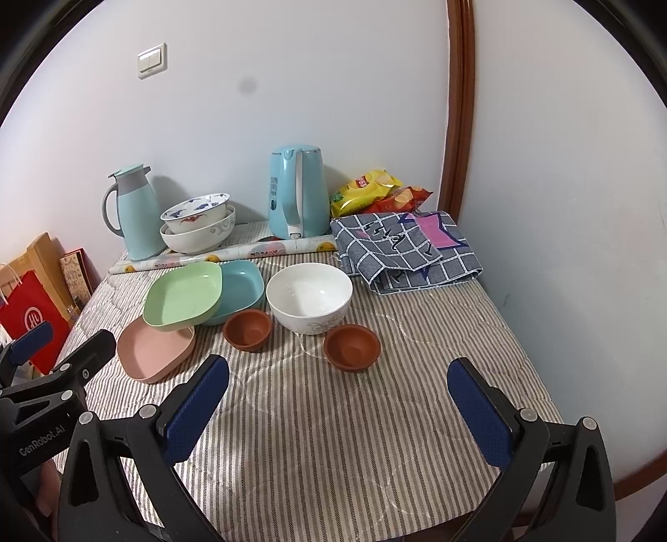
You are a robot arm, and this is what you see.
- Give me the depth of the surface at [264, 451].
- ~231 mm
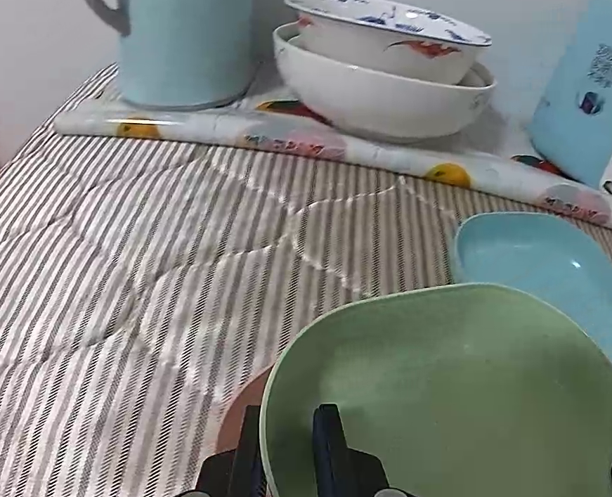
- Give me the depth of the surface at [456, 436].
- ~135 mm
